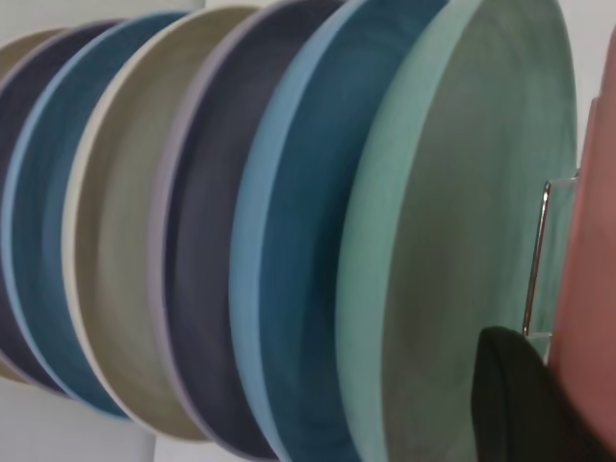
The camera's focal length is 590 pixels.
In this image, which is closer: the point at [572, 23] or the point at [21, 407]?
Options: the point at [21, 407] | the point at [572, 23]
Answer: the point at [572, 23]
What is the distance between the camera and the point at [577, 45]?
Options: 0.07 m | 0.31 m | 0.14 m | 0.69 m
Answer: 0.31 m
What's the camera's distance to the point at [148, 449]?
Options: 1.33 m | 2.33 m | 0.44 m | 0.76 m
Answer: 0.44 m
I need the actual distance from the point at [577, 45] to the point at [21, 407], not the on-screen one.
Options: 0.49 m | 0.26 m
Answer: 0.49 m
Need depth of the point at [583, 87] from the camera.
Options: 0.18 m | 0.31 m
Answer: 0.31 m
